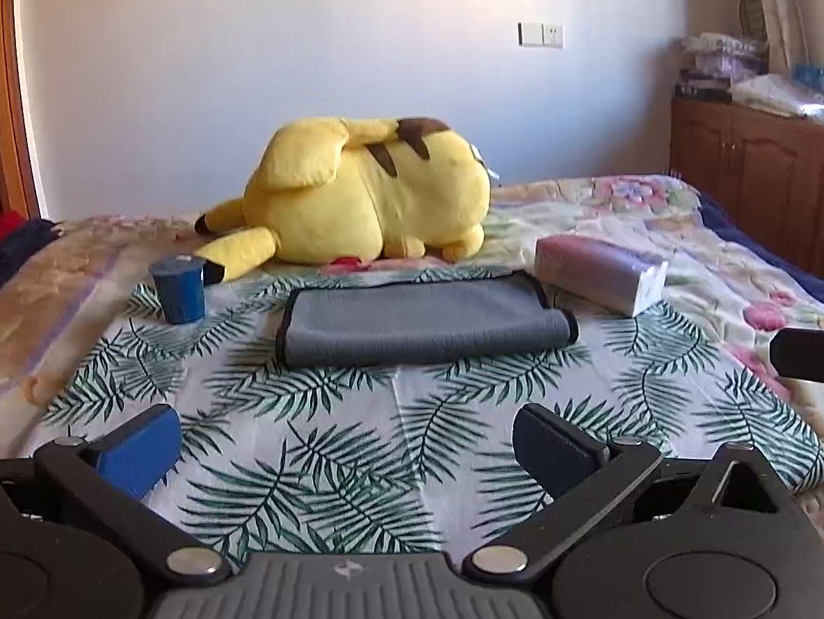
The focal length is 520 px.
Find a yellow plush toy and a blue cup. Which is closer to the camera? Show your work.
Yellow plush toy: at (367, 200), depth ≈ 76.0 cm
Blue cup: at (181, 289), depth ≈ 55.6 cm
Depths: 55.6 < 76.0
Answer: blue cup
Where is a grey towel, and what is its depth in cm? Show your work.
Location: (419, 327)
Endpoints: (276, 335), (564, 310)
Span in pixels = √((564 − 276)² + (335 − 310)²) = 289 px
Real span ≈ 28.3 cm
Distance = focal length × real span / span in pixels = 520 × 28.3 / 289 = 50.9 cm
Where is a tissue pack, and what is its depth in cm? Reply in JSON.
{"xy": [600, 271], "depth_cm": 55.1}
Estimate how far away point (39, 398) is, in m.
0.455
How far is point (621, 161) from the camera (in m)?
1.751
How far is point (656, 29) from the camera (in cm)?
153.9
